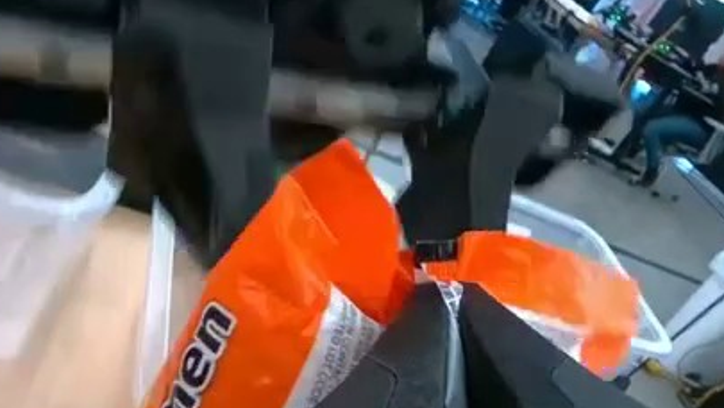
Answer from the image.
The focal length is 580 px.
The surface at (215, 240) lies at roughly 12.7 cm from the camera.
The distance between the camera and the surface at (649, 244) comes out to 374.9 cm.
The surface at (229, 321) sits 10.5 cm from the camera.
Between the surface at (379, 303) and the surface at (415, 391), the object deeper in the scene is the surface at (379, 303).
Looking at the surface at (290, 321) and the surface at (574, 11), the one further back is the surface at (574, 11).
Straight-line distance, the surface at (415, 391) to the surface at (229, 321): 5.0 cm.
